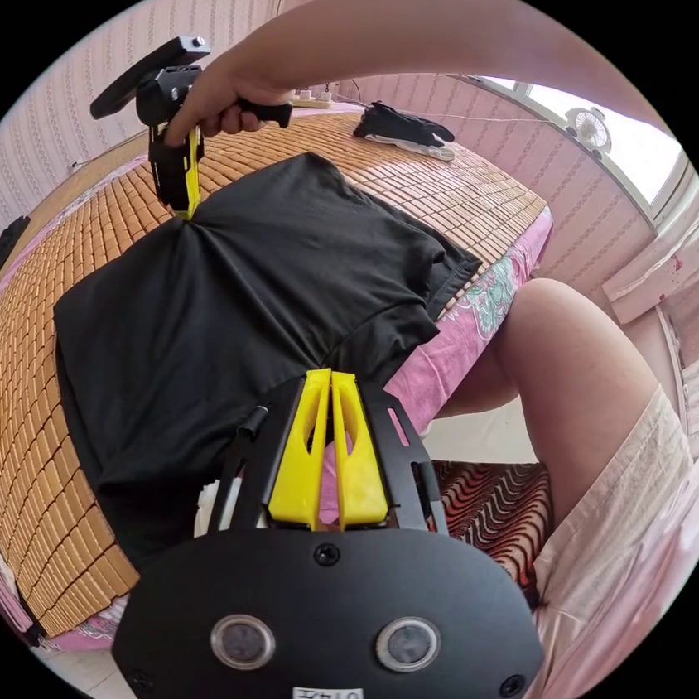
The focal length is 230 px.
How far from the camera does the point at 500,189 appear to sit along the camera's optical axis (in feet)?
2.13

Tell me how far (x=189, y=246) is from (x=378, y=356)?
30.3cm

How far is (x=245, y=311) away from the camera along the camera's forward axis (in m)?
0.24

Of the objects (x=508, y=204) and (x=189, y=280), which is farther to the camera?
(x=508, y=204)

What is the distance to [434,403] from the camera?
285 mm

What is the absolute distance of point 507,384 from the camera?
0.44 metres

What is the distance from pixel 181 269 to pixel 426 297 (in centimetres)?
32.3

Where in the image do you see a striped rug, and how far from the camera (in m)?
(498, 496), 0.291 m

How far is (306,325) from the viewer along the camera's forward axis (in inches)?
9.57

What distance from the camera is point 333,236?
30.3 cm

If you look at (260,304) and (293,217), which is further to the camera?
(293,217)

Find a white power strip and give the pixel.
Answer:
(309, 98)

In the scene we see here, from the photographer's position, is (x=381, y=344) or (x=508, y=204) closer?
(x=381, y=344)

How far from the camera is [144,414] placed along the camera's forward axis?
17.9 centimetres

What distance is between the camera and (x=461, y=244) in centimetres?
39.7

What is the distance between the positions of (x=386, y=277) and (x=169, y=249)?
31.5 cm

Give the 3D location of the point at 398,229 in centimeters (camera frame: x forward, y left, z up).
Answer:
(32.6, -7.5, 18.1)

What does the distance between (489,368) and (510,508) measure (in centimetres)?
29.6

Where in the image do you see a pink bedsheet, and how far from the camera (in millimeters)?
[465,339], 318 millimeters

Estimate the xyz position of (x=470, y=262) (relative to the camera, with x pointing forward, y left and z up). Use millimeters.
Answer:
(347, -202, 146)

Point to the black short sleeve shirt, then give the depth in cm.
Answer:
[249, 296], 24.4 cm
